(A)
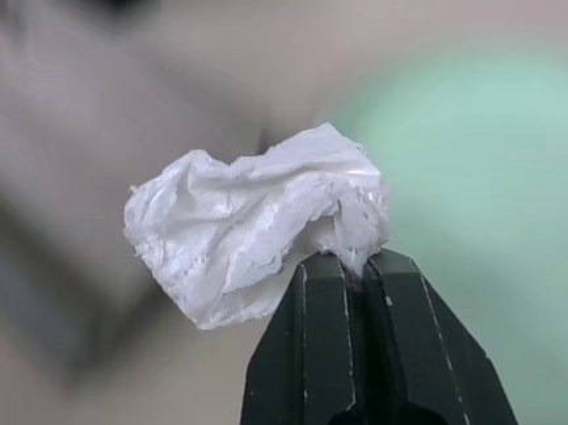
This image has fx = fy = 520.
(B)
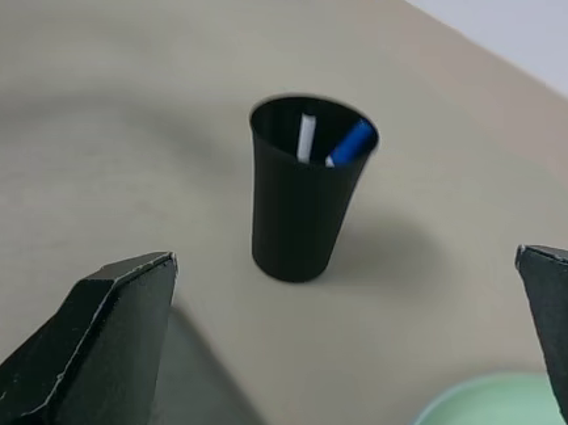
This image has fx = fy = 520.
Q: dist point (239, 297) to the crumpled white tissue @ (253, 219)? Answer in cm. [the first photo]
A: Around 1.6cm
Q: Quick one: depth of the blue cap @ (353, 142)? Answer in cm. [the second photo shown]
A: Around 31.8cm
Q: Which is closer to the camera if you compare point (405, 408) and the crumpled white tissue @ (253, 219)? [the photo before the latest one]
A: Point (405, 408)
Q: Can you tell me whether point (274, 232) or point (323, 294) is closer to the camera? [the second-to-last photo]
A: Point (323, 294)
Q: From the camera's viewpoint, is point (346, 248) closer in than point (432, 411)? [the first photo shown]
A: No
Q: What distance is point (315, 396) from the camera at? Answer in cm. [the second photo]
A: Around 29.3cm
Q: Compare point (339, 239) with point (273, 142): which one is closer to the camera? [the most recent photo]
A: Point (273, 142)
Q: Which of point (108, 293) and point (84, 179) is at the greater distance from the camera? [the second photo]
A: Point (84, 179)
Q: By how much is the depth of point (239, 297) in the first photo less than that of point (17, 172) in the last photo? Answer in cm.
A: 30.6cm
